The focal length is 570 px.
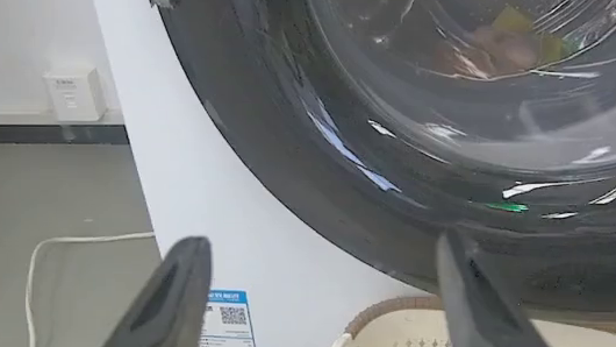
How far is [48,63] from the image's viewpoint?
1.124 metres

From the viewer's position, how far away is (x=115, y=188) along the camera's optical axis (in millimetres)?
1045

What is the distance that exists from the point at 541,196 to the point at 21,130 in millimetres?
1109

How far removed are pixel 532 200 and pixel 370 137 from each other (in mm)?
134

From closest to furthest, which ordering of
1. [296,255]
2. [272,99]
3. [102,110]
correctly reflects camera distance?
[272,99]
[296,255]
[102,110]

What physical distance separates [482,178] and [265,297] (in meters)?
0.262

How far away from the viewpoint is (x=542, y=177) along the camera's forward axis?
432 millimetres

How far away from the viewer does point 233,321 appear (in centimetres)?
60.8

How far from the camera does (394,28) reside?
1.471 ft

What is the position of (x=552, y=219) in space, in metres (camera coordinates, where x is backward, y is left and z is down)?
(-0.422, -0.186, 0.035)

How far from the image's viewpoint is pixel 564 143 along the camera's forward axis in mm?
442

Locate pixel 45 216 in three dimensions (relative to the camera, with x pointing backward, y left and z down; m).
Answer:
(-0.992, 0.450, 0.075)

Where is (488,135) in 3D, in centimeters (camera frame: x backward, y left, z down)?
(-45.5, -14.6, -3.0)

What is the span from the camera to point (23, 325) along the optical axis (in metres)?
0.769

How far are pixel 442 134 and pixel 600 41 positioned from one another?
5.39 inches

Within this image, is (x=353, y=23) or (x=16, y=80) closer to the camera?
(x=353, y=23)

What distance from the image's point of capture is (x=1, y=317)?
2.578 ft

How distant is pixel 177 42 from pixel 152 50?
45mm

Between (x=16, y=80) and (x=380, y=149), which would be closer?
(x=380, y=149)

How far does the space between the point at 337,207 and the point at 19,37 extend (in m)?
0.901

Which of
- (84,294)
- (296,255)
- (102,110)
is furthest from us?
(102,110)

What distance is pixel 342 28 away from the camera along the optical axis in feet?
1.449
